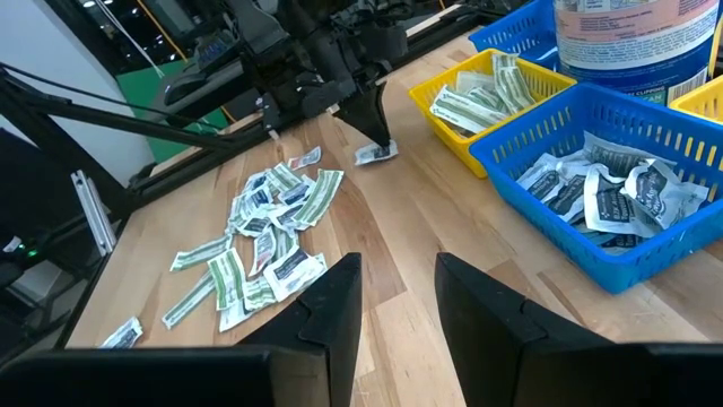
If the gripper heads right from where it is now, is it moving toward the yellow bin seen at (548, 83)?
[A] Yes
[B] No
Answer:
[A] Yes
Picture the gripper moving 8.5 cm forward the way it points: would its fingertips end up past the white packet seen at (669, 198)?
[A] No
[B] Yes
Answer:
[A] No
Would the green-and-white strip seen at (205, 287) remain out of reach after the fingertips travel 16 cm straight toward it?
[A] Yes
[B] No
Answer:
[A] Yes
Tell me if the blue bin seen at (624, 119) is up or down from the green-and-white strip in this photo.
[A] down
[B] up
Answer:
[B] up
